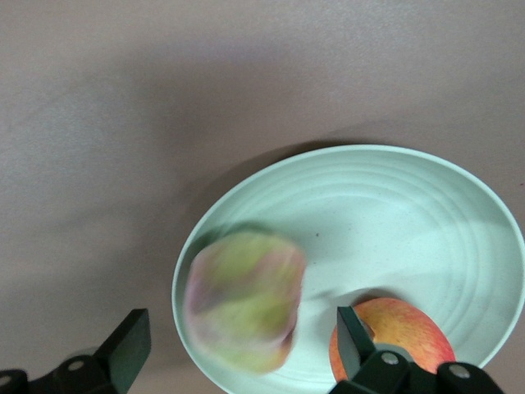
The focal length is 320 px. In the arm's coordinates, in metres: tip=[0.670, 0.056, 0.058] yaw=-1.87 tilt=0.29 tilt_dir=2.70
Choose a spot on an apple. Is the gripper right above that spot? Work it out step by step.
Apple: pixel (244, 279)
Spot straight below the gripper: (243, 313)
Error right in the image ≈ 0.001 m
Error up in the image ≈ 0.018 m
Image right, in the arm's axes = (cos(yaw), sin(yaw)) = (cos(-1.87), sin(-1.87)) = (-0.295, -0.956)
Image up, in the arm's axes = (-sin(yaw), cos(yaw)) = (0.956, -0.295)
Move = error right × image right + error up × image up = 0.001 × (-0.295, -0.956) + 0.018 × (0.956, -0.295) = (0.017, -0.006) m
Goal = tip + move = (0.670, 0.056) + (0.017, -0.006) = (0.687, 0.050) m
Distance to move = √(0.017² + (-0.006)²) = 0.018 m
Lined up (within 0.02 m)? 0.018 < 0.02, so yes
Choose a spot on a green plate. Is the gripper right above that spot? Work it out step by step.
Green plate: pixel (389, 221)
Spot straight below the gripper: (243, 313)
Error right in the image ≈ 0.088 m
Error up in the image ≈ 0.027 m
Image right, in the arm's axes = (cos(yaw), sin(yaw)) = (cos(-1.87), sin(-1.87)) = (-0.295, -0.956)
Image up, in the arm's axes = (-sin(yaw), cos(yaw)) = (0.956, -0.295)
Move = error right × image right + error up × image up = 0.088 × (-0.295, -0.956) + 0.027 × (0.956, -0.295) = (0.000, -0.092) m
Goal = tip + move = (0.670, 0.056) + (0.000, -0.092) = (0.670, -0.036) m
Distance to move = √(0.000² + (-0.092)²) = 0.092 m
Lined up (within 0.02 m)? 0.092 ≥ 0.02, so no
